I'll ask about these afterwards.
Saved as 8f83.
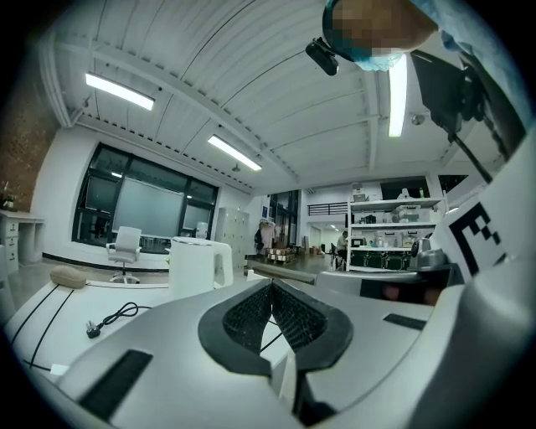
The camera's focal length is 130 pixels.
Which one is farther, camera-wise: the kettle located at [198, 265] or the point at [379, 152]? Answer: point at [379, 152]
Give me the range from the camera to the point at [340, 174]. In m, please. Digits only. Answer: 2.81
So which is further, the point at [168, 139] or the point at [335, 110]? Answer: point at [168, 139]
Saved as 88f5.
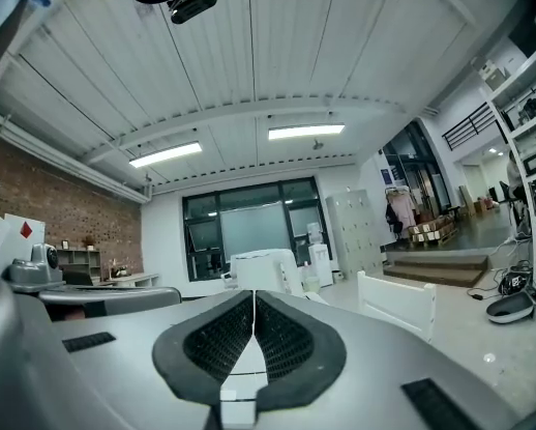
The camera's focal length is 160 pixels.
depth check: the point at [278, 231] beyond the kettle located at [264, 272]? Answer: Yes
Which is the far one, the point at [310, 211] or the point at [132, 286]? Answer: point at [310, 211]
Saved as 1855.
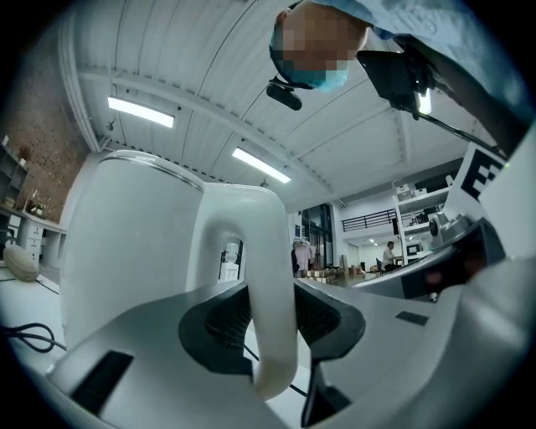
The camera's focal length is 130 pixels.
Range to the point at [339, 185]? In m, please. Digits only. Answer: 2.88
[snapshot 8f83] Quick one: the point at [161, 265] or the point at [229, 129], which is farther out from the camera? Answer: point at [161, 265]
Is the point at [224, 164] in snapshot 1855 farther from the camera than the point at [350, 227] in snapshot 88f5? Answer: No
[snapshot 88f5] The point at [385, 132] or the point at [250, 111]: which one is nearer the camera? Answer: point at [250, 111]
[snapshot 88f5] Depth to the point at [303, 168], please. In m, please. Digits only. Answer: 3.71
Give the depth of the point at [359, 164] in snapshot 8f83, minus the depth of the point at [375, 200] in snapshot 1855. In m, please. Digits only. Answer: -3.19
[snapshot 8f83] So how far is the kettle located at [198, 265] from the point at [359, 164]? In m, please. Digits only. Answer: 3.39
